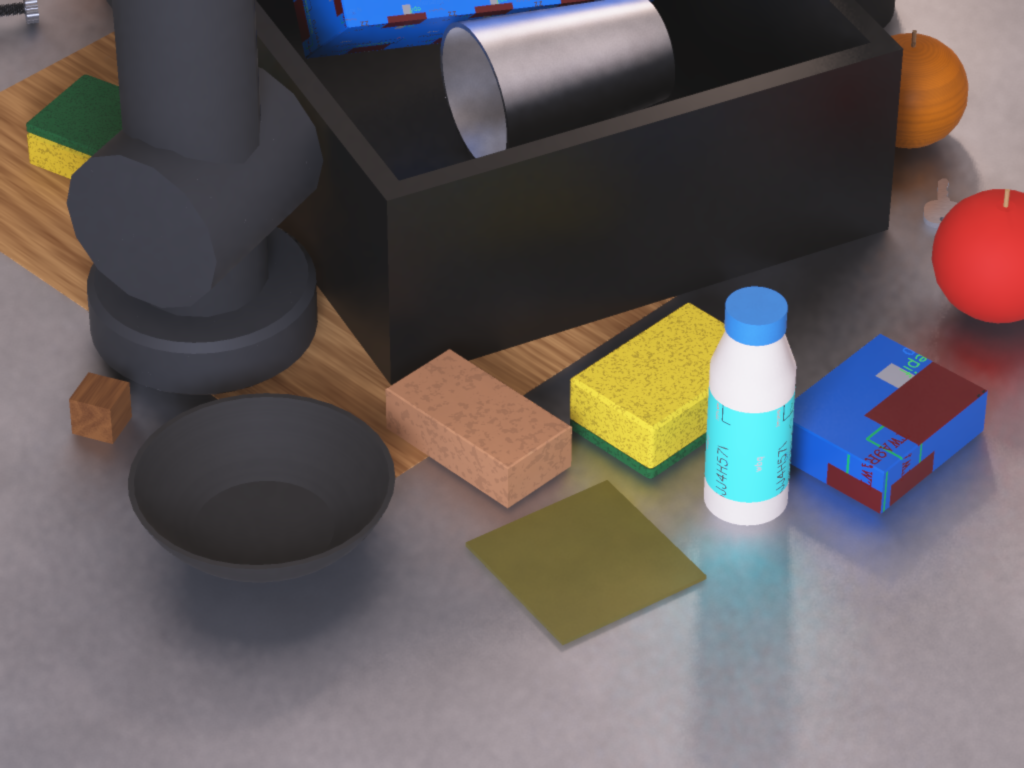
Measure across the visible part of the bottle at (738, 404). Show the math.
Actual span ≈ 4.2 cm
Endpoints: (708, 403), (793, 408)
Apparent span = √((793 - 708)² + (408 - 403)²) = 85 px
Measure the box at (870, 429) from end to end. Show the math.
Actual span ≈ 9.1 cm
Endpoints: (813, 476), (945, 369)
Apparent span = √((945 - 813)² + (476 - 369)²) = 170 px
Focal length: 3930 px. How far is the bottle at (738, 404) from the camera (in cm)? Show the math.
Depth = focal length · actual span / apparent span = 3930 · 4.2 / 85 = 194.2 cm
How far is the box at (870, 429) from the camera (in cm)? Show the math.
Depth = focal length · actual span / apparent span = 3930 · 9.1 / 170 = 210.4 cm
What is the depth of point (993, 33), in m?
2.292
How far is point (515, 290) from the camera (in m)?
2.043
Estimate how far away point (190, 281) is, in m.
1.986
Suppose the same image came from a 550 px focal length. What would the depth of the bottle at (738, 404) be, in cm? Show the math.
Depth = focal length · actual span / apparent span = 550 · 4.2 / 85 = 27.2 cm
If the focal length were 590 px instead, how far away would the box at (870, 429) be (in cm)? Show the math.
Depth = focal length · actual span / apparent span = 590 · 9.1 / 170 = 31.6 cm
